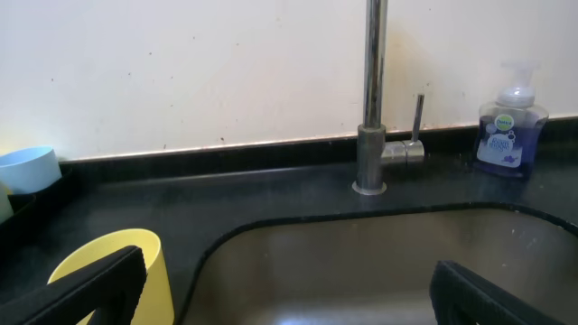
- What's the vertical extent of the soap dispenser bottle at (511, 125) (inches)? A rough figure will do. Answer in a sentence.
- It stands 5 in high.
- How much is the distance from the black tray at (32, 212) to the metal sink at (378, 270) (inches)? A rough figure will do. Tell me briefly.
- About 19 in apart.
